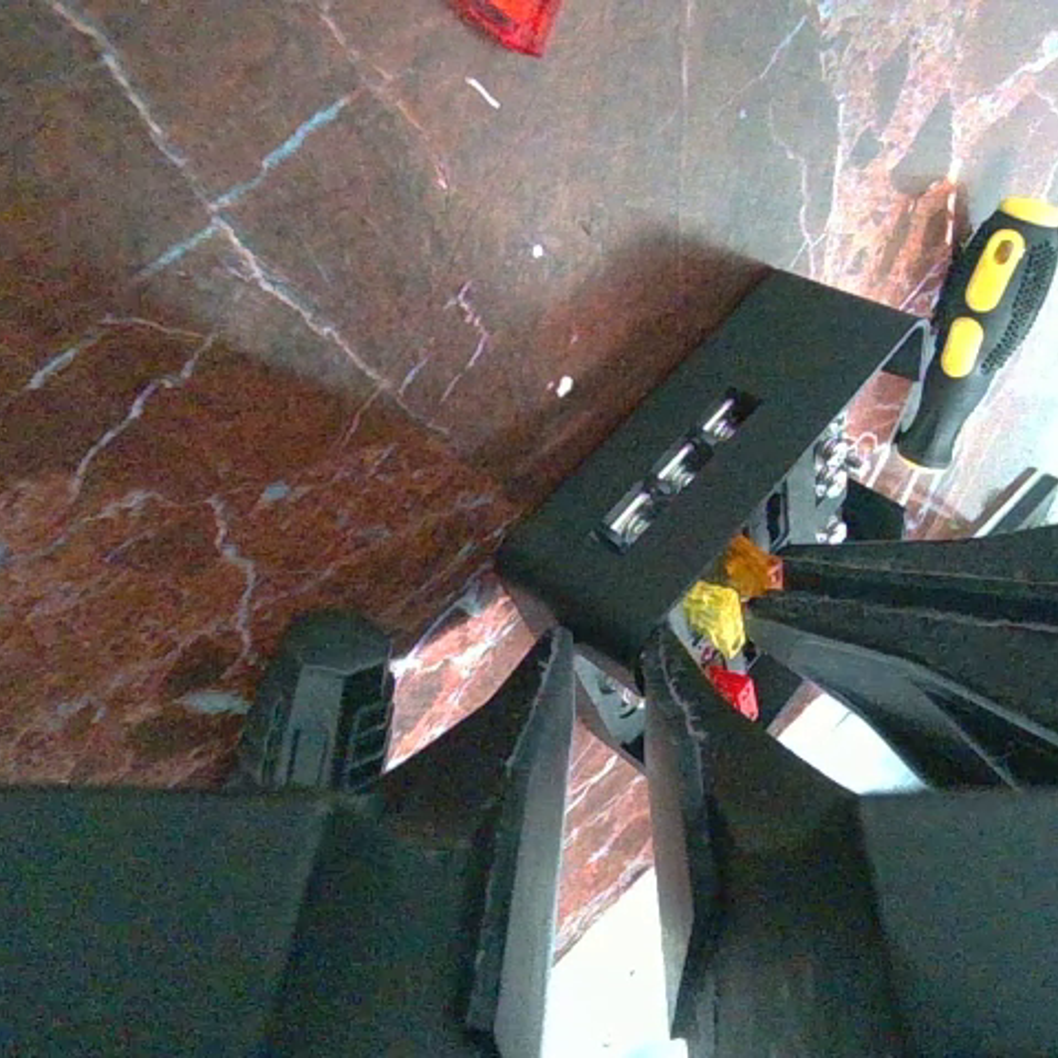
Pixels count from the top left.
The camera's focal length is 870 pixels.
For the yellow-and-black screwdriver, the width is 1.0 inches.
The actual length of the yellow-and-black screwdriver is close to 3.2 inches.
